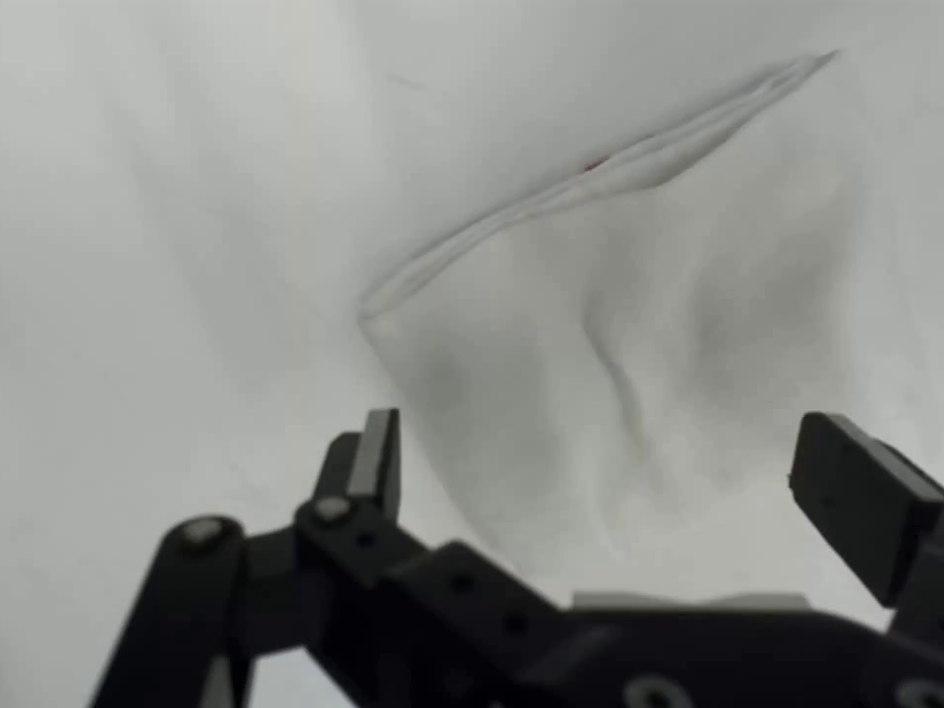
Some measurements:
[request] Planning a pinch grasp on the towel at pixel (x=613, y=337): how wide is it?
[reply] Somewhere near 7.9 inches.
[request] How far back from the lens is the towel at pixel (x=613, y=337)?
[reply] Maybe 11.2 inches.
